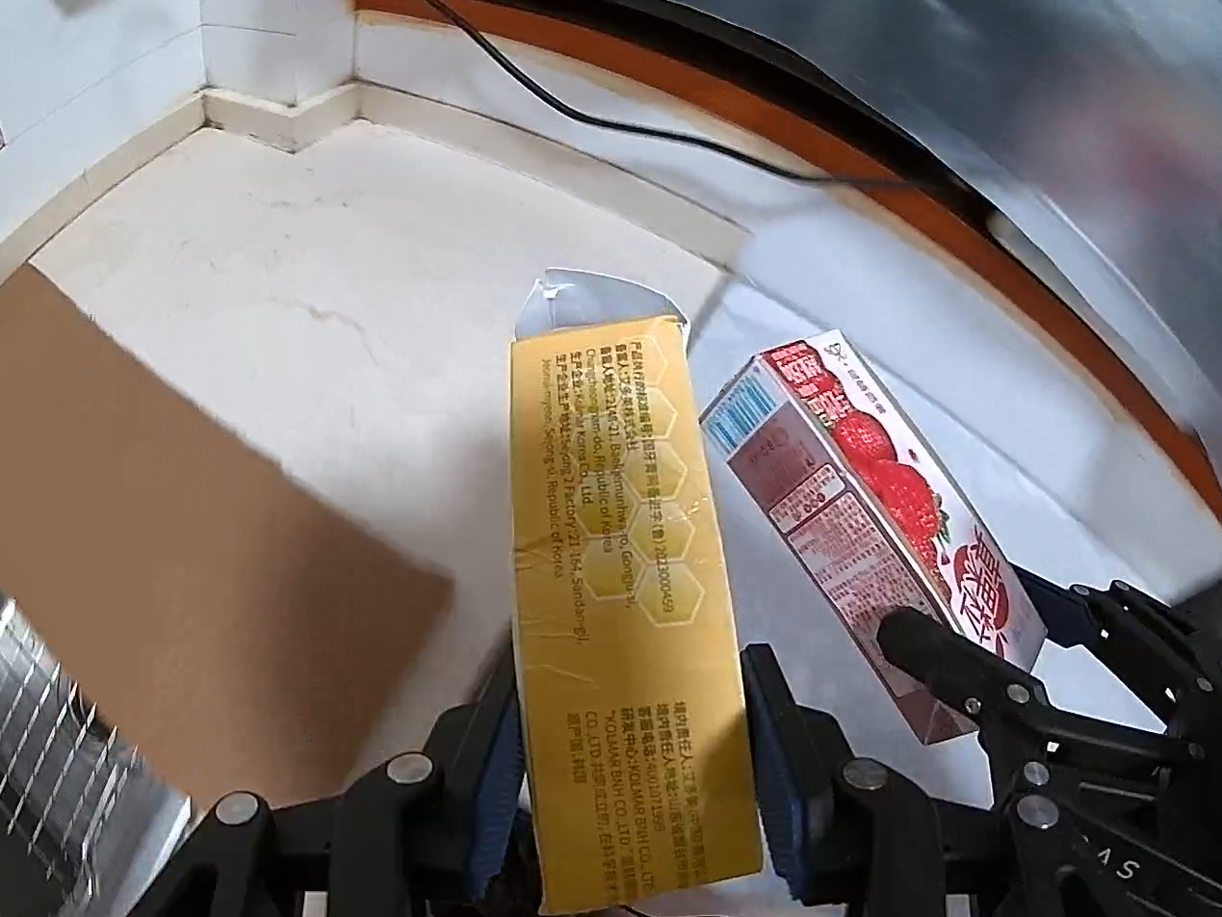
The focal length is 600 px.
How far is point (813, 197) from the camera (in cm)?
35.8
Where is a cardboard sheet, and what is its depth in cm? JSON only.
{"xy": [151, 514], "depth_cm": 23.3}
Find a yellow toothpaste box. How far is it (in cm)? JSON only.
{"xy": [623, 591], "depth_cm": 9.7}
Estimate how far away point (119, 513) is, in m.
0.226
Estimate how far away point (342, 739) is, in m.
0.218
